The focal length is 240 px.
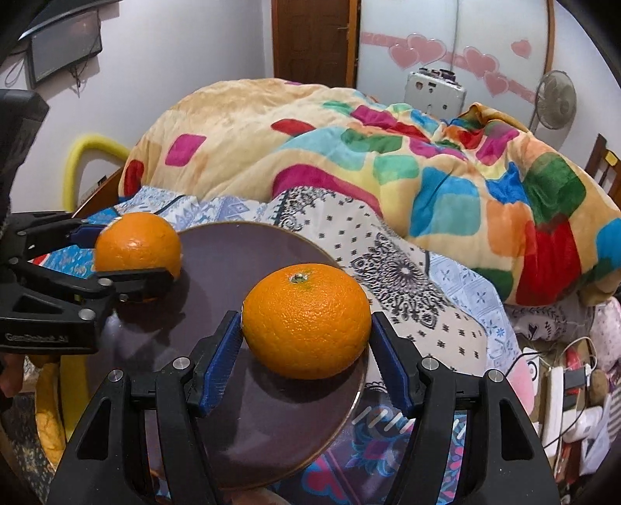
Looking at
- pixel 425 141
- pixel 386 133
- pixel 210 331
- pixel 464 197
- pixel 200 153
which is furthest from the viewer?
pixel 425 141

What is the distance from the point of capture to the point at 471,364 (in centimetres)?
12.5

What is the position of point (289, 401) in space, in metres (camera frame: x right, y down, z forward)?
(-0.008, 0.078, 0.113)

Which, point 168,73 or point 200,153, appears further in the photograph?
point 168,73

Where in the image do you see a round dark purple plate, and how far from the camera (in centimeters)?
[241, 253], 18.3 centimeters

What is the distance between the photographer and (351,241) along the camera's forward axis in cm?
24.2

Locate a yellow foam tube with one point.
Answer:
(87,143)

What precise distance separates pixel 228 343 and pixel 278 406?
5.4 cm

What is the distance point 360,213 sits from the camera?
26.8cm

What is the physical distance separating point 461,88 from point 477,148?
84.7 cm

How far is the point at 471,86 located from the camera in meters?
1.03

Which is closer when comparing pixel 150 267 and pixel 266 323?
pixel 266 323

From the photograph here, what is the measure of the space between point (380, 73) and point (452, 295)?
173.8 centimetres

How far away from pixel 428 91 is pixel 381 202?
1.27 metres

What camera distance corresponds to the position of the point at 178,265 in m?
0.15

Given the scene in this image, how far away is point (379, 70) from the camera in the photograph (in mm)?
1270

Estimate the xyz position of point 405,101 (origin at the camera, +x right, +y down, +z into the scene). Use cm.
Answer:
(62.1, -94.9, 113.7)

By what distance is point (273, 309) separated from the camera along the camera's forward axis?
95mm

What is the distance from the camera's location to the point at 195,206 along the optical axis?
1.181ft
